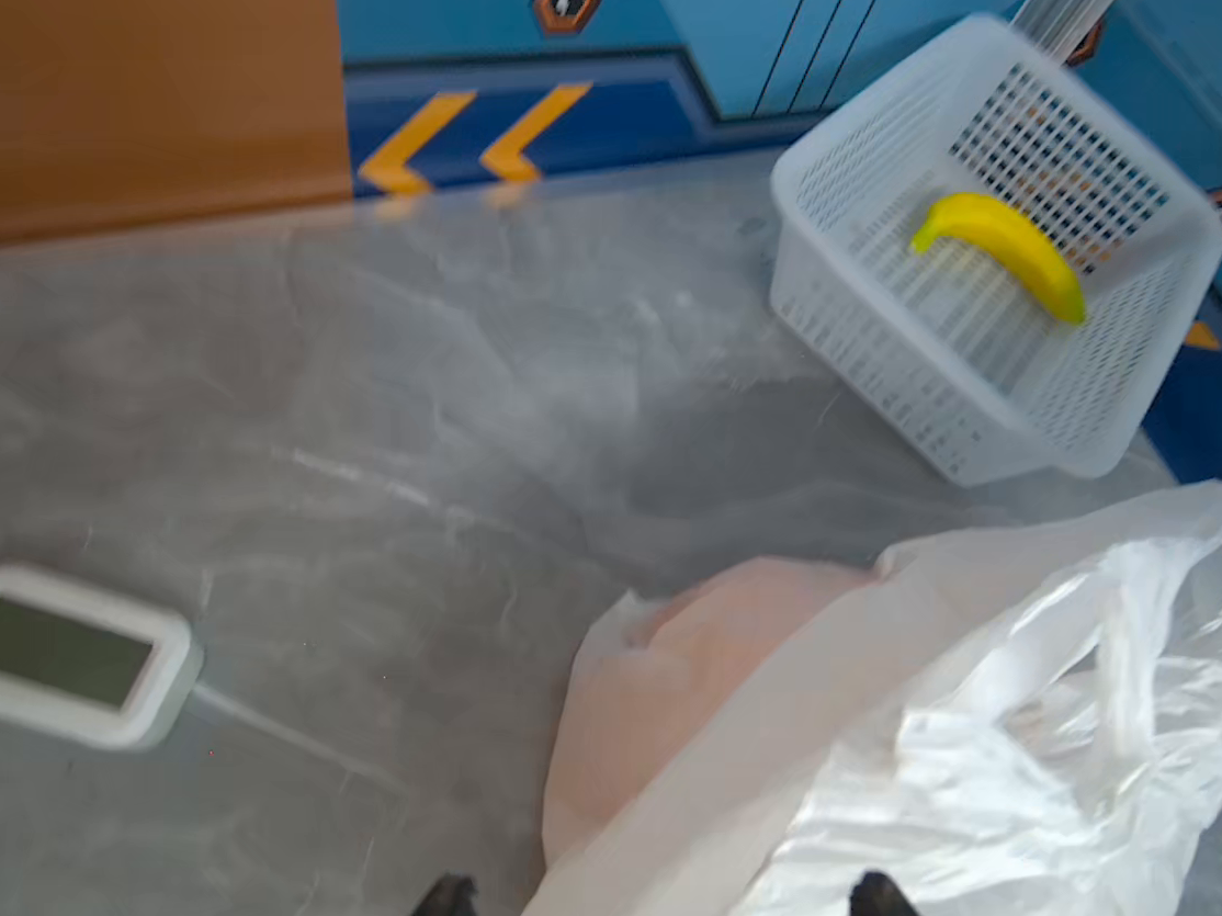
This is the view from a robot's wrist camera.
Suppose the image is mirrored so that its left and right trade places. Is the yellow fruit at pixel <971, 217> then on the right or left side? Left
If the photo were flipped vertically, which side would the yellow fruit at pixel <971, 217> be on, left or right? Right
